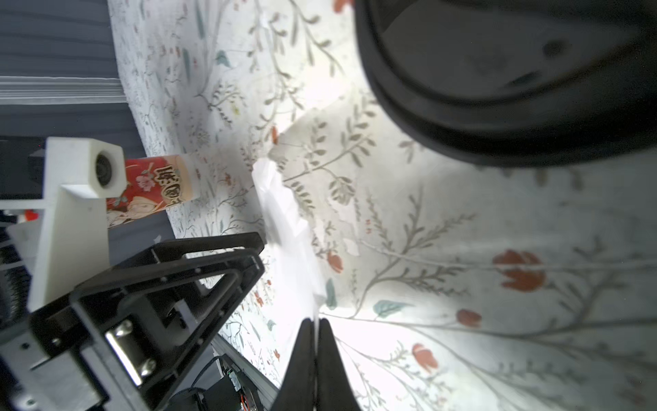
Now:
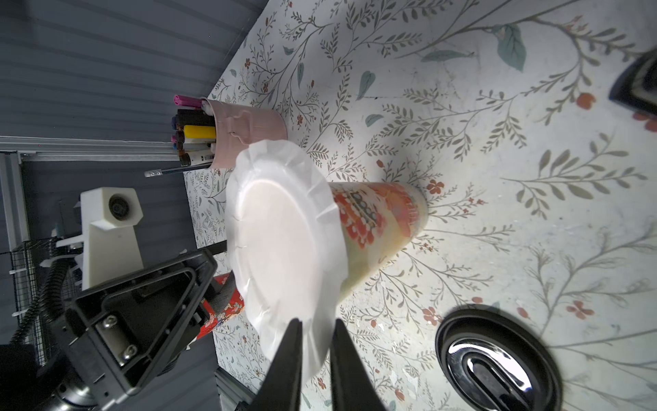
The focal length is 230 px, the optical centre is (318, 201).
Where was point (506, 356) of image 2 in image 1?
out of view
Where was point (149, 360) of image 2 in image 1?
moved
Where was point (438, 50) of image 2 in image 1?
out of view
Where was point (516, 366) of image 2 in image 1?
out of view
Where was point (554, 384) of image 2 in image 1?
out of view
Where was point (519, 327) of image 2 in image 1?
out of view
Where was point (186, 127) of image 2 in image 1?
out of view
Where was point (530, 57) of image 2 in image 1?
out of view
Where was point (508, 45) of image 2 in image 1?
out of view
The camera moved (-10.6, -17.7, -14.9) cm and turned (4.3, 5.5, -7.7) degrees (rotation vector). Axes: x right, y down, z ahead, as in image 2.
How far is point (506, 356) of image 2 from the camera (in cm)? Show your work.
Same point in image 1: out of view, so can't triangulate
Depth ≈ 18.8 cm
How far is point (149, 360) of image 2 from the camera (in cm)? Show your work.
Same point in image 1: it moved, so can't triangulate
Depth ≈ 13.9 cm
